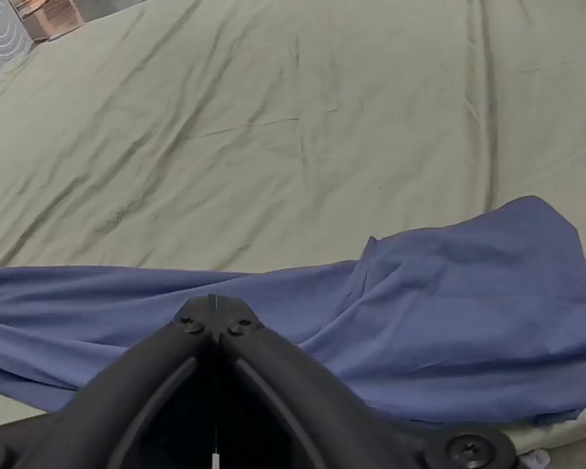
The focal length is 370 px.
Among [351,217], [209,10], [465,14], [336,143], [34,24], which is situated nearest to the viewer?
[351,217]

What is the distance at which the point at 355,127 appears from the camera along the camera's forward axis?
40.3cm

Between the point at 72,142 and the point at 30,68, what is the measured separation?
63.7 cm

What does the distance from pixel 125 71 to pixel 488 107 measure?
63.6 cm

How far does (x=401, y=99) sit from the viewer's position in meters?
0.414

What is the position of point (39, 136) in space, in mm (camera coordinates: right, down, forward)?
(-459, -162, 547)

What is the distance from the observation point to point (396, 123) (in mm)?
393

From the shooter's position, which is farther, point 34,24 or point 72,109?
point 34,24

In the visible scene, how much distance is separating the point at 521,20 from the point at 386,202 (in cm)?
42.6

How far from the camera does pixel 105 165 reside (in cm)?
45.1

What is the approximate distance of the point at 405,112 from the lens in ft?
1.314

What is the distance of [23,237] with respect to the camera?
39.6 centimetres

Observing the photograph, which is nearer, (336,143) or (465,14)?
(336,143)

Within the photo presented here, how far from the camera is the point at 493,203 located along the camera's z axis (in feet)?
1.029

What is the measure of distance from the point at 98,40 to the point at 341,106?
0.773 m

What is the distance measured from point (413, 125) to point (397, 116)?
0.024m

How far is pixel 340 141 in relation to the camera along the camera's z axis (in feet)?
1.292

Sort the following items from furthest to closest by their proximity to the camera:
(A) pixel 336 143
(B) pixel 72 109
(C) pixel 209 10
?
(C) pixel 209 10 → (B) pixel 72 109 → (A) pixel 336 143

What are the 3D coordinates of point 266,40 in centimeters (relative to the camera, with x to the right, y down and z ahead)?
(-3.6, -32.8, 56.9)

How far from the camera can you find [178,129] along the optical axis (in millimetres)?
465

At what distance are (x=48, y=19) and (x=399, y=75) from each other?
4959 millimetres

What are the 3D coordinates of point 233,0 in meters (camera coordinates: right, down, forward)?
(-0.123, -0.542, 0.735)

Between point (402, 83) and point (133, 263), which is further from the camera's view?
point (402, 83)
